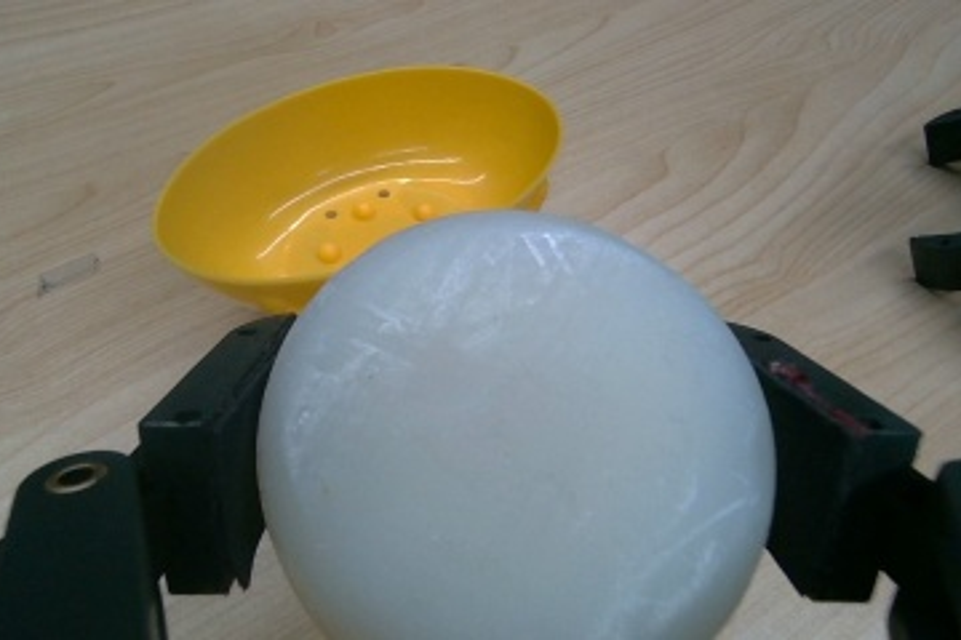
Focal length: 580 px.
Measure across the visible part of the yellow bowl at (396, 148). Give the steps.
True size ≈ 12.5 cm
Edges: (169, 256), (542, 96)
Size in the image = √((542 - 169)² + (256 - 96)²) = 406 px
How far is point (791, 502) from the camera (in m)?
0.074
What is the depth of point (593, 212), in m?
0.240
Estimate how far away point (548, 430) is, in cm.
6.6
